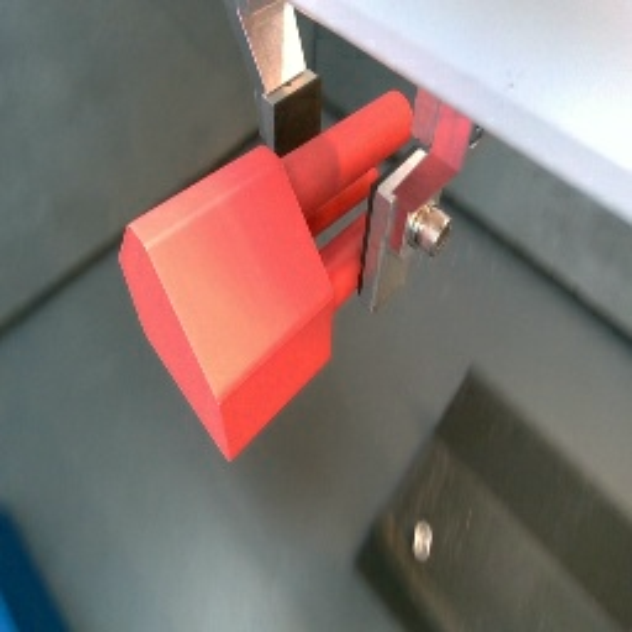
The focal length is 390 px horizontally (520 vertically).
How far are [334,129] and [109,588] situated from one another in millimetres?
209

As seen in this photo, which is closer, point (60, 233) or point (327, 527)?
point (327, 527)

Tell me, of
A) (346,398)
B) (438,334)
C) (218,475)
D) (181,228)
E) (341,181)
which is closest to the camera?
(181,228)

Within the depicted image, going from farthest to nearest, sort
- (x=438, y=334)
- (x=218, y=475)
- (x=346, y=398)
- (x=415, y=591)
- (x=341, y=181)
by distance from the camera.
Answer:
(x=438, y=334), (x=346, y=398), (x=218, y=475), (x=415, y=591), (x=341, y=181)

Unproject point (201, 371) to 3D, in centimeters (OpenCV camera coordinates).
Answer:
(-2.7, 1.0, 9.8)

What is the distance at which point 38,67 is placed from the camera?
0.269 m

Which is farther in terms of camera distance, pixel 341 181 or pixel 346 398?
pixel 346 398

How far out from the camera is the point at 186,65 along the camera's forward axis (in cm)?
32.3

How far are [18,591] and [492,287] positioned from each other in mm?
324

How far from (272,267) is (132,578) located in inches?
6.91

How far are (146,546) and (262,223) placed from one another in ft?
0.575

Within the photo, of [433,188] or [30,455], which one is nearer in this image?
[433,188]

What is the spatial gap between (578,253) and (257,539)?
0.901 ft

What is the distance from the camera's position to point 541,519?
0.693 ft

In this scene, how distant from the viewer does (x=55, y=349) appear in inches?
10.55

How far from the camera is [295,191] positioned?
4.90 inches

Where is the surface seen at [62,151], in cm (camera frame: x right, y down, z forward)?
(-18.0, -9.2, 28.0)

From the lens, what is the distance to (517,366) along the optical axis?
0.270 meters

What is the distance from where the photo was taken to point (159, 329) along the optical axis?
0.382ft

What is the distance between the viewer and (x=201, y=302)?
99mm

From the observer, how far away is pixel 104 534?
0.218 m

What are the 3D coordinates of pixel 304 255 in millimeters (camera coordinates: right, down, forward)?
(-1, -14, 116)

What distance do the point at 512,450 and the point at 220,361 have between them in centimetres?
18.7
